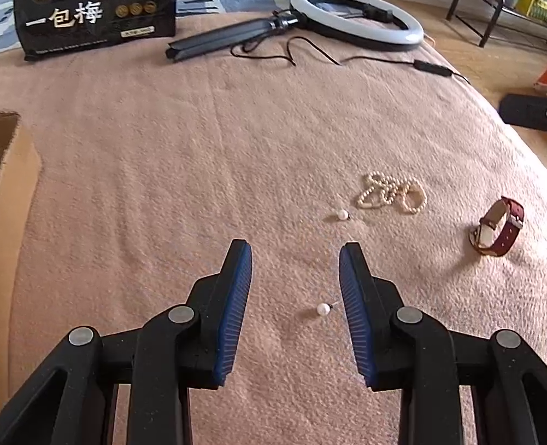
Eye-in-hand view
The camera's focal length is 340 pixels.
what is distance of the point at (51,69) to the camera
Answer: 34.2 centimetres
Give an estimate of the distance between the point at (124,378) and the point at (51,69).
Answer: 43.9 centimetres
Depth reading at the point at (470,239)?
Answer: 28.3 centimetres
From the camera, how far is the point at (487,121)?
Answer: 39.8 centimetres
